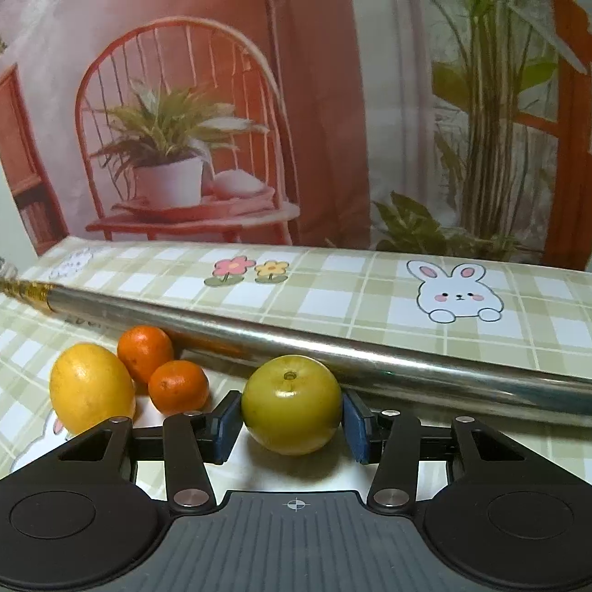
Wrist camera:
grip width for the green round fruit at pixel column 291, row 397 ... 4.0 cm
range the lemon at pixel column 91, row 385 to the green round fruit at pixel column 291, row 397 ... 11.1 cm
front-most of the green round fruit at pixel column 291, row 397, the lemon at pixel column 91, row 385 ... the green round fruit
